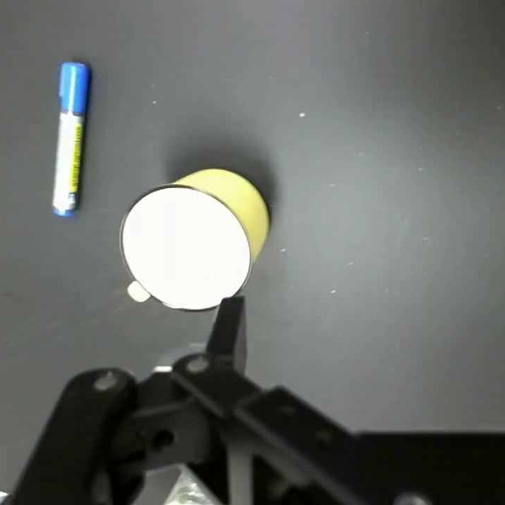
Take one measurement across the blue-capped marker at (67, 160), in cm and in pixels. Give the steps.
True size: about 13.0 cm
Endpoints: (63, 215), (75, 62)
Apparent size = sqrt((75 - 63)^2 + (215 - 62)^2) = 153 px
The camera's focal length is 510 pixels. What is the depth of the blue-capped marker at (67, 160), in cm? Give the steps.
Depth = focal length * true size / apparent size = 510 * 13.0 / 153 = 43.3 cm
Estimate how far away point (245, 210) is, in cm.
37.6
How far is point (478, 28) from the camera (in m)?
0.361
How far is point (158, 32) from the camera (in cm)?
39.8
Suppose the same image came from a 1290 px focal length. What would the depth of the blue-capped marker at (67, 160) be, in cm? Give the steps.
Depth = focal length * true size / apparent size = 1290 * 13.0 / 153 = 109.6 cm
